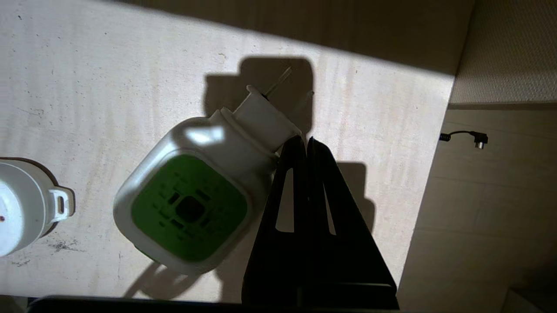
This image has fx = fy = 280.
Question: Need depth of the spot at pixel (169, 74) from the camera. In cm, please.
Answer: 17.2

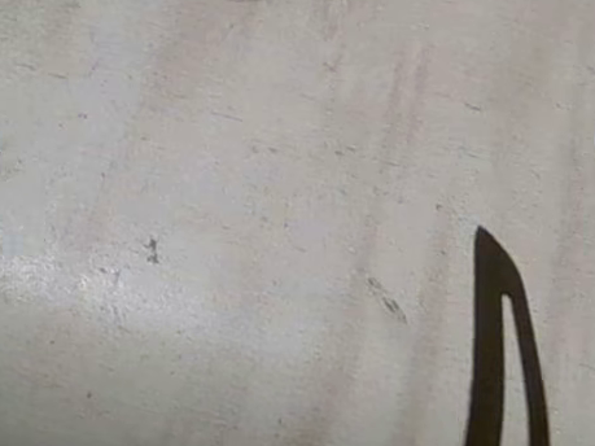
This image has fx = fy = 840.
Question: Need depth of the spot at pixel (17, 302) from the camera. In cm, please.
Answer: 13.4

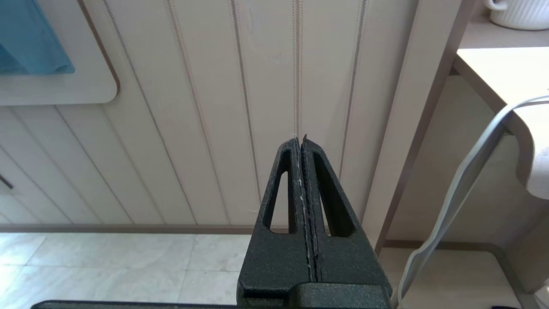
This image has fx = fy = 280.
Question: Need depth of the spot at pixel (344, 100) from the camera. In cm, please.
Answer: 62.9

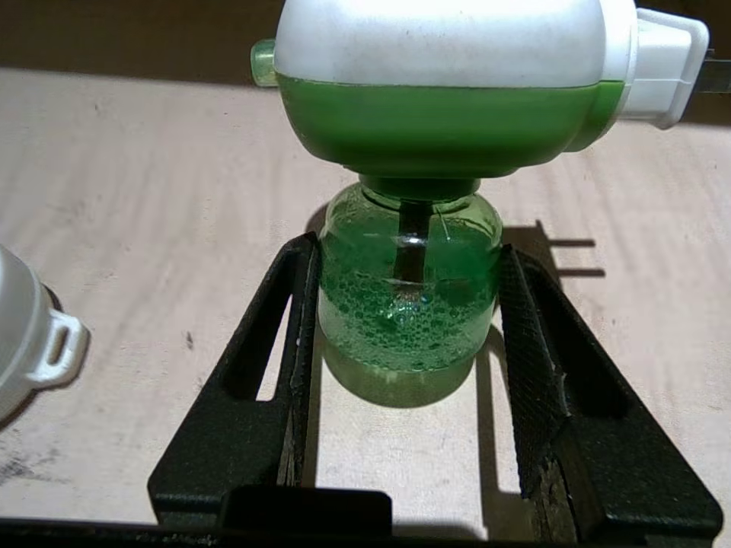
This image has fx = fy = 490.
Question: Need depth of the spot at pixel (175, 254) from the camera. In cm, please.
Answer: 15.9

